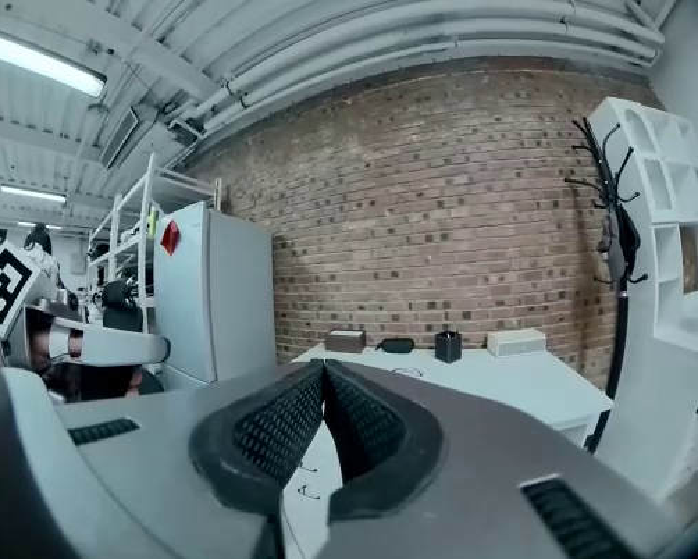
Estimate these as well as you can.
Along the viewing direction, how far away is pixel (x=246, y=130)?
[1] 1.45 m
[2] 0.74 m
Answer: 1
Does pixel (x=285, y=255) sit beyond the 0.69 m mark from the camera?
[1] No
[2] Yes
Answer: 2
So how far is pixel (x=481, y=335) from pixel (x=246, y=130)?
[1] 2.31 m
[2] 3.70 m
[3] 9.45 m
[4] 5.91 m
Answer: 1
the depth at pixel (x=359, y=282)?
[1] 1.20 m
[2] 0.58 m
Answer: 1
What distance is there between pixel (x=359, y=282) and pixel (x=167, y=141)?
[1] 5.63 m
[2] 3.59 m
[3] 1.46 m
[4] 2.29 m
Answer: 4
